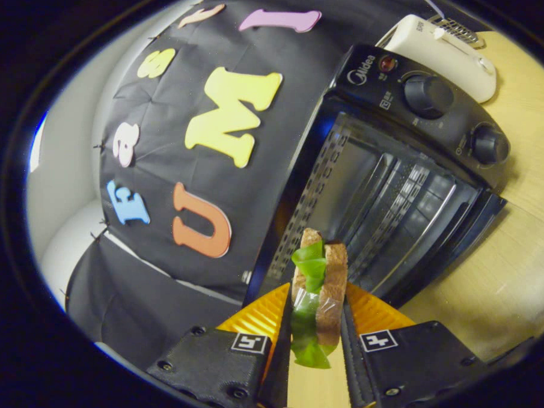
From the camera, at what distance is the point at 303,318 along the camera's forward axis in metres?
0.096

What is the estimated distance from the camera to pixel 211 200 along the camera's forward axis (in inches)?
27.81

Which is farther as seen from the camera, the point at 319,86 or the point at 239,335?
the point at 319,86

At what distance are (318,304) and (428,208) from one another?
6.97 inches

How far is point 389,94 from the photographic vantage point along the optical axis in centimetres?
8.7

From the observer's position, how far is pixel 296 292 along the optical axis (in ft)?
0.363

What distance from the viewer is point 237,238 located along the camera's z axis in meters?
0.746

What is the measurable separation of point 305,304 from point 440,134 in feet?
0.529

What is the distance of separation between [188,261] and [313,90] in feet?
3.062

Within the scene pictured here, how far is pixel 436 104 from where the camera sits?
0.071 m

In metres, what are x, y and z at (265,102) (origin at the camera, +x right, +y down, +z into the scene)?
(-0.035, -0.354, 0.523)

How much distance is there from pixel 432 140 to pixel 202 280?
3.277ft

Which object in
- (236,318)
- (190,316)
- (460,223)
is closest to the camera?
(236,318)

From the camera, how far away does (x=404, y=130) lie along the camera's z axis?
3.96 inches

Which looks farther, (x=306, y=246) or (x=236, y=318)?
(x=306, y=246)

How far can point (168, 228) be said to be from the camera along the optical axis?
79.7 centimetres

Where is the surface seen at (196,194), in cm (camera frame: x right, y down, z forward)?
(-29.6, -4.0, 71.0)
